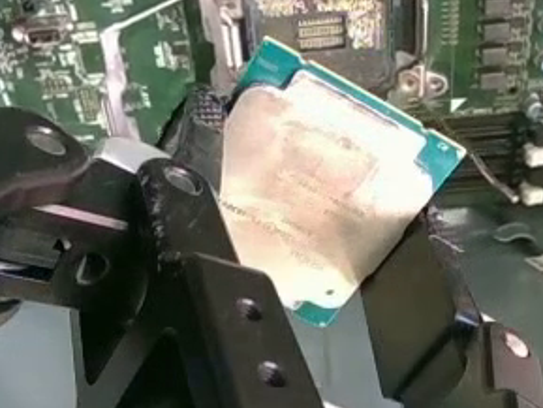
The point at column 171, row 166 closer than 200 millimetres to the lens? Yes
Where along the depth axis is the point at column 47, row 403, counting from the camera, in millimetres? 271 millimetres
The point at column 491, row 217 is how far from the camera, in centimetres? 34.5 centimetres
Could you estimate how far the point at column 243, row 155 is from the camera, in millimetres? 141 millimetres
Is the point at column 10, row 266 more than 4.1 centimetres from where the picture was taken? Yes
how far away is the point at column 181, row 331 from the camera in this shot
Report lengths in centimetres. 8.5 centimetres
